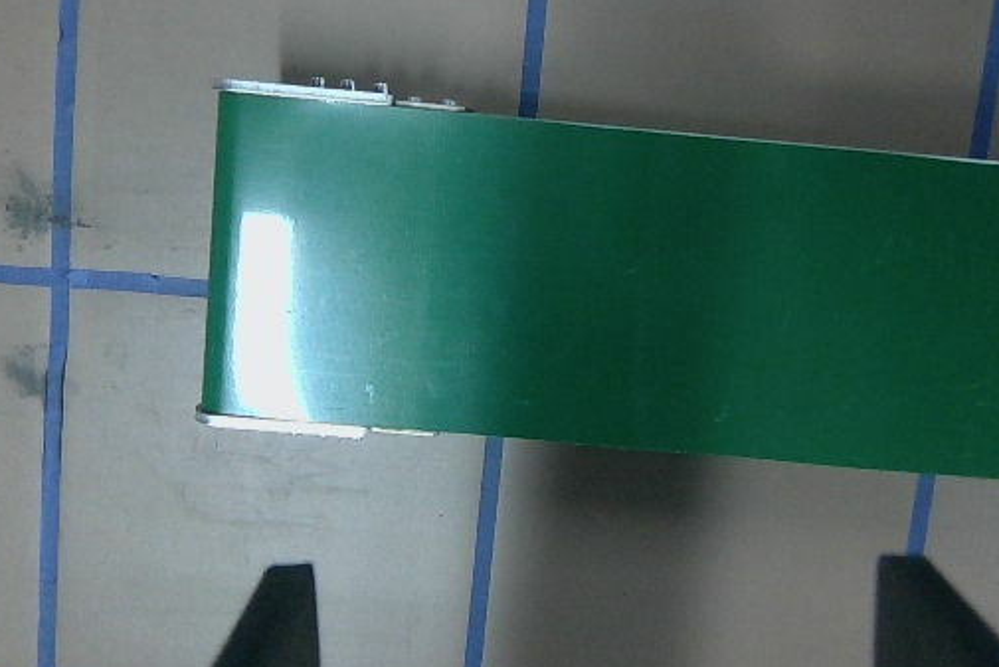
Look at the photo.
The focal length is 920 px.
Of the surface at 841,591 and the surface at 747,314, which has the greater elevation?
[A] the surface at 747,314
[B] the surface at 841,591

A

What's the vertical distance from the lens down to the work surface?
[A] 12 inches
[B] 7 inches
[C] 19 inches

C

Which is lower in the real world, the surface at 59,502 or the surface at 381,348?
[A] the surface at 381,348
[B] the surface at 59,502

B

